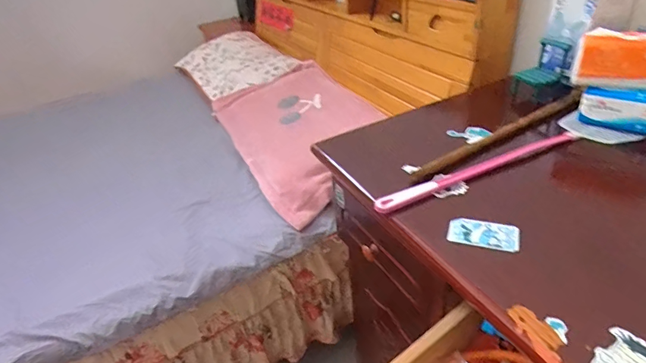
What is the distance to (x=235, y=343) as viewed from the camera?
101.6cm

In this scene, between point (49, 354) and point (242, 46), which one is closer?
point (49, 354)

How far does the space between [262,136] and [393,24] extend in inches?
21.53

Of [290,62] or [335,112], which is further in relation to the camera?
[290,62]

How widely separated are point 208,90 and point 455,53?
103.5cm

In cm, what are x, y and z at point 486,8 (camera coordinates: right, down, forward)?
(36.5, -38.6, 91.3)

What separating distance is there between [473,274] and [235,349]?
60.8 centimetres

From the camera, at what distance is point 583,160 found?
29.16 inches

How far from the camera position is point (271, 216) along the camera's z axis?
102.6 centimetres

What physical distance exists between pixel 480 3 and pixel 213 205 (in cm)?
82.6

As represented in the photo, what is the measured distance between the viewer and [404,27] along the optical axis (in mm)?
1186

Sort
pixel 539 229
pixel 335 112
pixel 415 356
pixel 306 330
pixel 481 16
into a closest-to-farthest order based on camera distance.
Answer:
1. pixel 415 356
2. pixel 539 229
3. pixel 481 16
4. pixel 306 330
5. pixel 335 112

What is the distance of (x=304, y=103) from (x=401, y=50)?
0.359m

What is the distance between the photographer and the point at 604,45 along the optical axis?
2.107 feet

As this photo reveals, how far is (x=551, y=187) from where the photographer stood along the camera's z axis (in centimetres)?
77.9

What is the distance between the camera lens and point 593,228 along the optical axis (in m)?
0.771

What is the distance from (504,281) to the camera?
2.745 feet

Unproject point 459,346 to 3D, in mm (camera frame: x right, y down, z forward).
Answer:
(175, 212, 524)

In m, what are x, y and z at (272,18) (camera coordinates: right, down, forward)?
(-0.262, -0.840, 2.101)

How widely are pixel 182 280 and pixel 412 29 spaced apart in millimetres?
907

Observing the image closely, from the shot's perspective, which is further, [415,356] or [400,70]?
[400,70]

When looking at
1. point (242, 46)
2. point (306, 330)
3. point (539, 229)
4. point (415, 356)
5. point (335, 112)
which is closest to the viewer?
point (415, 356)

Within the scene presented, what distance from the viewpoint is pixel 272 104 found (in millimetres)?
1447
